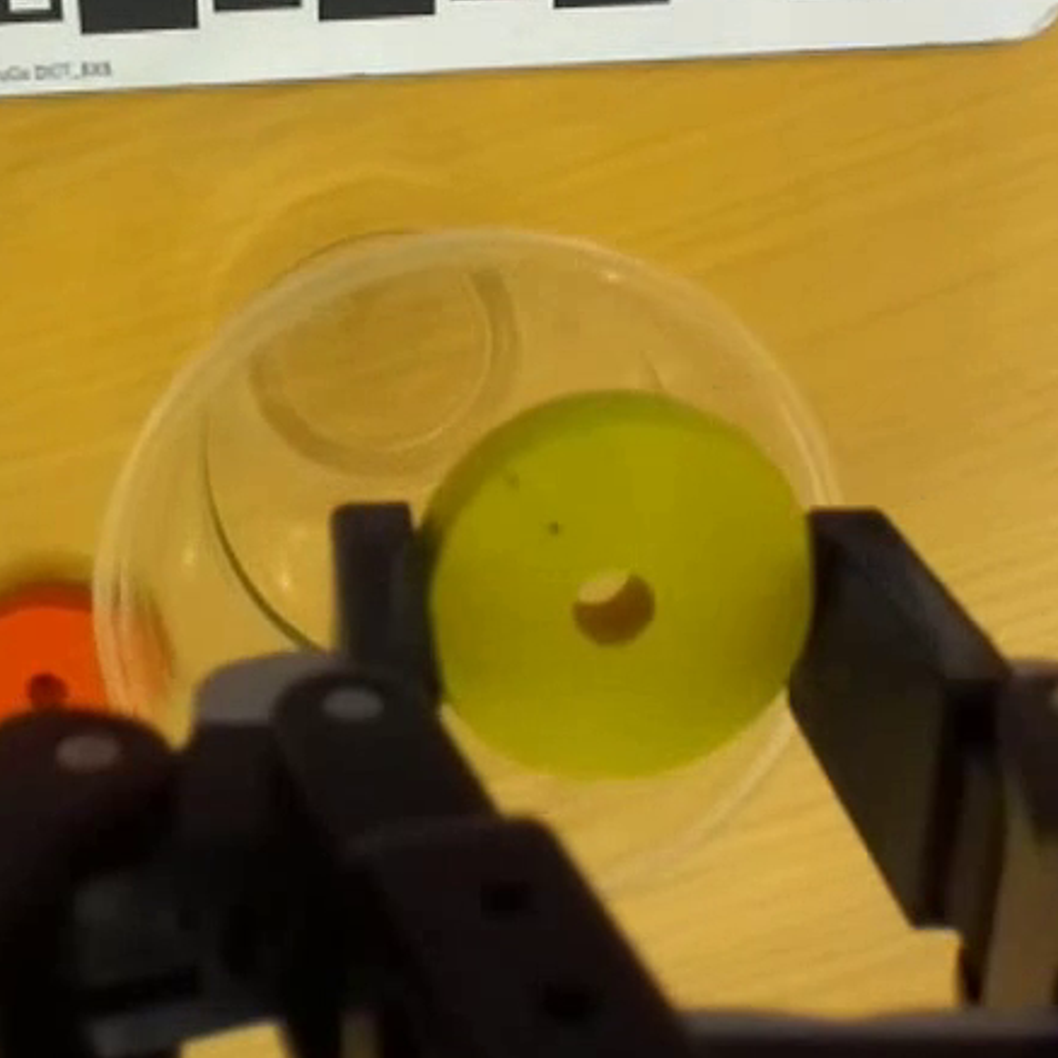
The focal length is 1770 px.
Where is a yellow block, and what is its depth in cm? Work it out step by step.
Position in the image: (636, 513)
Opposite edges: (601, 393), (638, 775)
Apparent span = √((638 − 601)² + (775 − 393)²) = 384 px
Physical span ≈ 3.8 cm
Distance from the camera = focal length × physical span ÷ apparent span = 1770 × 3.8 ÷ 384 = 17.5 cm
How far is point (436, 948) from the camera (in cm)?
9.2
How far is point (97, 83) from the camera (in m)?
0.30
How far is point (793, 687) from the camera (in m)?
0.17
